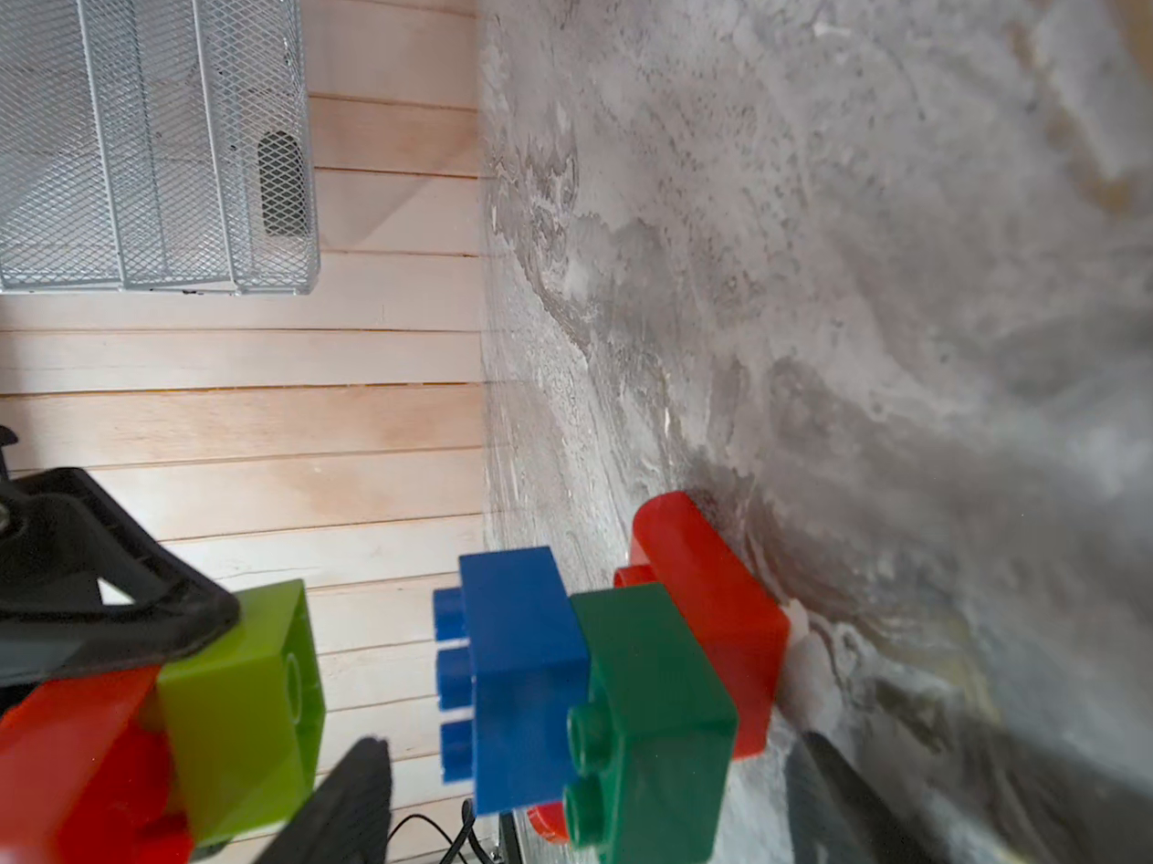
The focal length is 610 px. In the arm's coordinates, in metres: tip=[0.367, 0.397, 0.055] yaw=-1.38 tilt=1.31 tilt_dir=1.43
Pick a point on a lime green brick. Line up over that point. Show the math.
Lime green brick: at (246, 707)
Spot straight below the gripper: (597, 772)
Gap right in the picture ≈ -0.018 m
Gap up in the picture ≈ 0.008 m
Picture right, in the arm's axes = (cos(yaw), sin(yaw)) = (cos(-1.38), sin(-1.38)) = (0.190, -0.982)
Picture up, in the arm's axes = (-sin(yaw), cos(yaw)) = (0.982, 0.190)
Move = gap right × picture right + gap up × picture up = -0.018 × (0.190, -0.982) + 0.008 × (0.982, 0.190) = (0.004, 0.019) m
Target = tip + move = (0.367, 0.397) + (0.004, 0.019) = (0.371, 0.416) m
Distance to move = √(0.004² + 0.019²) = 0.019 m
Lined up already (within 0.02 m)? 0.019 < 0.02, so yes
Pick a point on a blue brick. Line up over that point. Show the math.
Blue brick: at (510, 680)
Spot straight below the gripper: (597, 772)
Gap right in the picture ≈ -0.006 m
Gap up in the picture ≈ 0.012 m
Picture right, in the arm's axes = (cos(yaw), sin(yaw)) = (cos(-1.38), sin(-1.38)) = (0.190, -0.982)
Picture up, in the arm's axes = (-sin(yaw), cos(yaw)) = (0.982, 0.190)
Move = gap right × picture right + gap up × picture up = -0.006 × (0.190, -0.982) + 0.012 × (0.982, 0.190) = (0.011, 0.008) m
Target = tip + move = (0.367, 0.397) + (0.011, 0.008) = (0.378, 0.405) m
Distance to move = √(0.011² + 0.008²) = 0.014 m
Lined up already (within 0.02 m)? 0.014 < 0.02, so yes
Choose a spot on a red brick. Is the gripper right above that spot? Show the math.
Red brick: at (708, 604)
Spot straight below the gripper: (597, 772)
Gap right in the picture ≈ -0.015 m (as if seen from straight overhead; perspective puts the point's pixel right of the landing spot)
Gap up in the picture ≈ 0.016 m
Picture right, in the arm's axes = (cos(yaw), sin(yaw)) = (cos(-1.38), sin(-1.38)) = (0.190, -0.982)
Picture up, in the arm's axes = (-sin(yaw), cos(yaw)) = (0.982, 0.190)
Move = gap right × picture right + gap up × picture up = -0.015 × (0.190, -0.982) + 0.016 × (0.982, 0.190) = (0.013, 0.018) m
Target = tip + move = (0.367, 0.397) + (0.013, 0.018) = (0.380, 0.415) m
Distance to move = √(0.013² + 0.018²) = 0.022 m
Lined up (within 0.02 m)? 0.022 ≥ 0.02, so no
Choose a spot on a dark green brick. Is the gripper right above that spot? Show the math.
Dark green brick: at (652, 736)
Spot straight below the gripper: (597, 772)
Gap right in the picture ≈ 0.009 m
Gap up in the picture ≈ 0.010 m
Picture right, in the arm's axes = (cos(yaw), sin(yaw)) = (cos(-1.38), sin(-1.38)) = (0.190, -0.982)
Picture up, in the arm's axes = (-sin(yaw), cos(yaw)) = (0.982, 0.190)
Move = gap right × picture right + gap up × picture up = 0.009 × (0.190, -0.982) + 0.010 × (0.982, 0.190) = (0.012, -0.007) m
Target = tip + move = (0.367, 0.397) + (0.012, -0.007) = (0.379, 0.390) m
Distance to move = √(0.012² + (-0.007)²) = 0.014 m
Lined up (within 0.02 m)? 0.014 < 0.02, so yes
